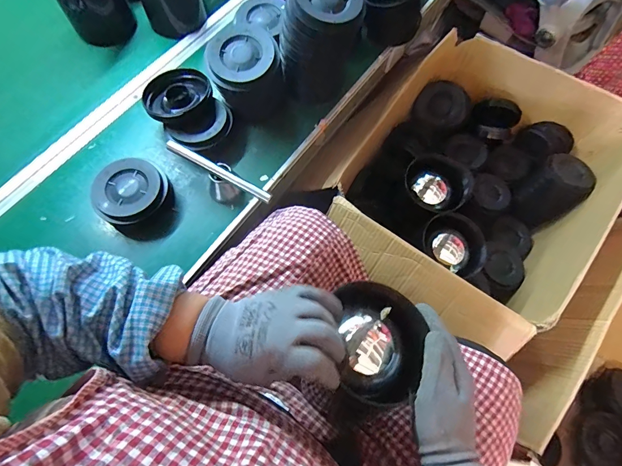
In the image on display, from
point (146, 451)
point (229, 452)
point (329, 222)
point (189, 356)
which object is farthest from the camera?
point (329, 222)

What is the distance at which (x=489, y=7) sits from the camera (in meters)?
1.208

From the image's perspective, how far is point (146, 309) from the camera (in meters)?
0.292

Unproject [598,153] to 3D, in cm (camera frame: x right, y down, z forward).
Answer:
(73.8, -20.4, 89.4)

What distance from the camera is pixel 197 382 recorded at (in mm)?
341

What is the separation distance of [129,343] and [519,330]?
1.935 ft

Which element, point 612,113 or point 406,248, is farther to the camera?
point 612,113

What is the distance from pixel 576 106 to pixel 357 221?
0.681 m

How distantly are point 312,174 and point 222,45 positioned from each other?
35.5 cm

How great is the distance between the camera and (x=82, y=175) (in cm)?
62.2

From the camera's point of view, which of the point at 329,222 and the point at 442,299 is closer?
the point at 329,222

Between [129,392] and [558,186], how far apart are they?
1.003 m

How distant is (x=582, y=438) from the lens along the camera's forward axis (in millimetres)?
790

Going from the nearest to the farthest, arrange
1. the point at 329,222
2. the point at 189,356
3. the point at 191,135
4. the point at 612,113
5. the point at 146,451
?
the point at 146,451, the point at 189,356, the point at 329,222, the point at 191,135, the point at 612,113

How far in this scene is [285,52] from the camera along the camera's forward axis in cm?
63.6

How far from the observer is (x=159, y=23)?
31.52 inches

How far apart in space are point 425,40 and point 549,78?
0.569 m

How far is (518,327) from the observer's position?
0.588 metres

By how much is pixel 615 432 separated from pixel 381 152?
33.24 inches

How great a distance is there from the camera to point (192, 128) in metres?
0.616

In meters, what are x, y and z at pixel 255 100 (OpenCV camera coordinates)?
(-0.106, -0.254, 0.667)

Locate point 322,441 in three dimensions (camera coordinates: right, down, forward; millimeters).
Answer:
(13, 226, 378)

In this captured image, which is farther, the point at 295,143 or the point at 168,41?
the point at 168,41
